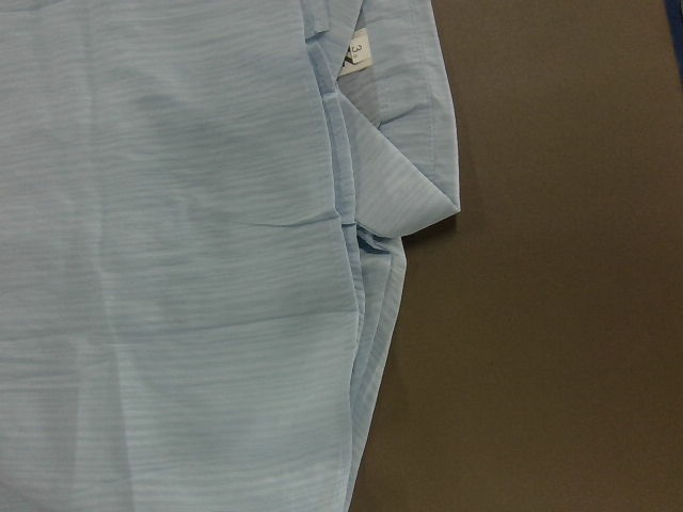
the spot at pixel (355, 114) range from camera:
300mm
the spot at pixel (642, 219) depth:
267mm
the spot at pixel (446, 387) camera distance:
276mm
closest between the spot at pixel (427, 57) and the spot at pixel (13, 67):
the spot at pixel (427, 57)
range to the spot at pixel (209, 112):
313mm
